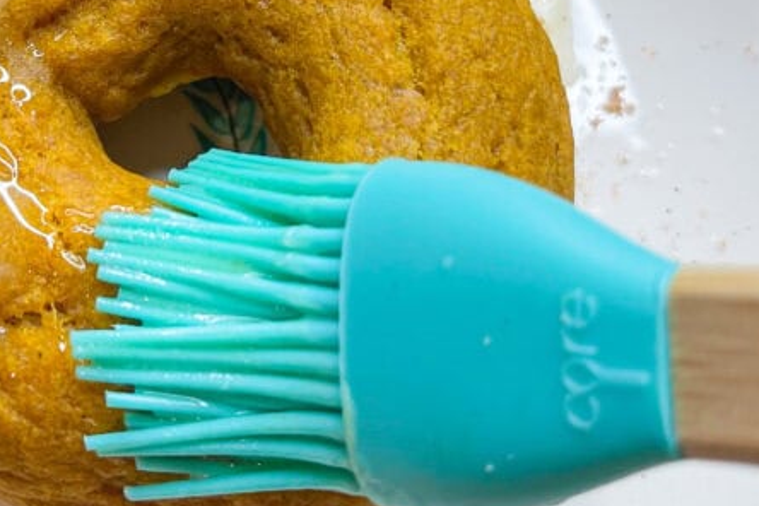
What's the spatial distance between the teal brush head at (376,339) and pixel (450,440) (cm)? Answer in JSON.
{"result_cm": 1.2}
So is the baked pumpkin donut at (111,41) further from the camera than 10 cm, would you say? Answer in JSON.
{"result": true}
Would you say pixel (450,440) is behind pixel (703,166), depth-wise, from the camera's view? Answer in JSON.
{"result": false}
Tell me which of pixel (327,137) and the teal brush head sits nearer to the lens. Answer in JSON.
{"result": "teal brush head"}
